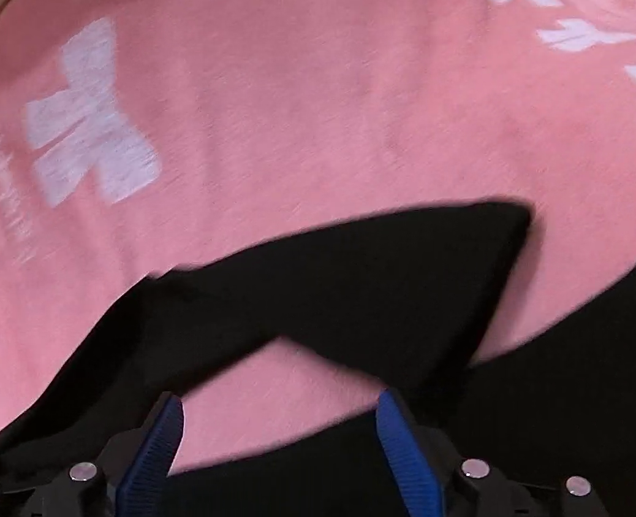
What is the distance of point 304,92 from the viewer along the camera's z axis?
13.81 inches

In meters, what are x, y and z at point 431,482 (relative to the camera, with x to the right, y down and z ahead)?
(0.027, 0.050, 0.073)

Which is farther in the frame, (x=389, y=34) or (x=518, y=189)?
(x=389, y=34)

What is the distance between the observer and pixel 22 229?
46.0 centimetres

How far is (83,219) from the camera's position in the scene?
44.5 cm

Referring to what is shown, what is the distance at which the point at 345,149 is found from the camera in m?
0.309

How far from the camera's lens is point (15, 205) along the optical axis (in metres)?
0.456

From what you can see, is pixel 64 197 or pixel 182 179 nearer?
pixel 182 179

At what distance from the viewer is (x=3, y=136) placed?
0.438 metres

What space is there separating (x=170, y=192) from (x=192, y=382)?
0.242 m

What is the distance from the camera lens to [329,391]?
176 mm

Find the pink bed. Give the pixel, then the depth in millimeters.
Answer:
(282,82), 360 millimeters

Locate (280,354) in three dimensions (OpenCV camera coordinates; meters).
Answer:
(-0.021, 0.054, 0.210)

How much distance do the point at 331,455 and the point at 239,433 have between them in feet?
0.227

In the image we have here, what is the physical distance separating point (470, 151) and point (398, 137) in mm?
71

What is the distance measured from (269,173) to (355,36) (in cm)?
17.8

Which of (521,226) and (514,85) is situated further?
(514,85)

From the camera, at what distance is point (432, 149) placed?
253 millimetres
